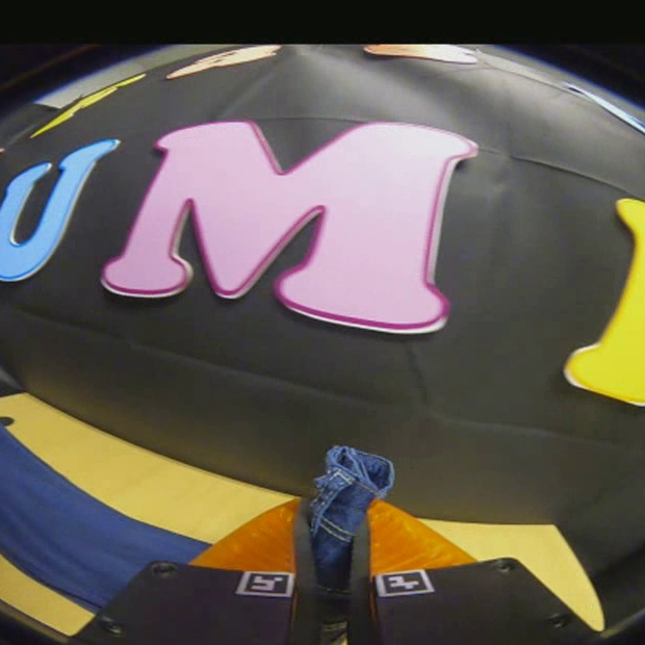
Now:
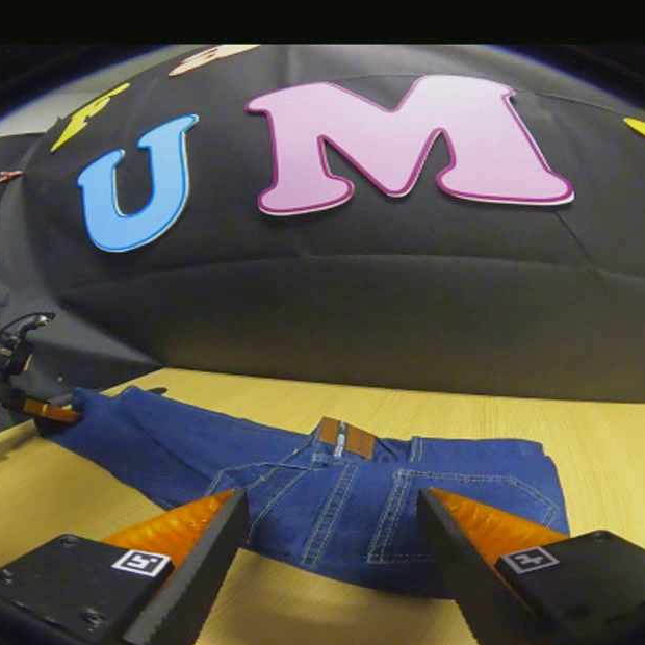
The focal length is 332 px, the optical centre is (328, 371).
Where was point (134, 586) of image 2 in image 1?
on the gripper
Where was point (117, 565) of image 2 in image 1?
on the gripper
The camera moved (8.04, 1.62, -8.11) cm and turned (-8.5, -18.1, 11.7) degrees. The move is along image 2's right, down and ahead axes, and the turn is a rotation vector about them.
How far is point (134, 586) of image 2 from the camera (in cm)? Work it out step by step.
Match in image 1: it moves with the camera, so can't triangulate
Estimated depth: about 5.7 cm
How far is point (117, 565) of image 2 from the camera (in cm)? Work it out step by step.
Match in image 1: it moves with the camera, so can't triangulate
Estimated depth: about 6.5 cm
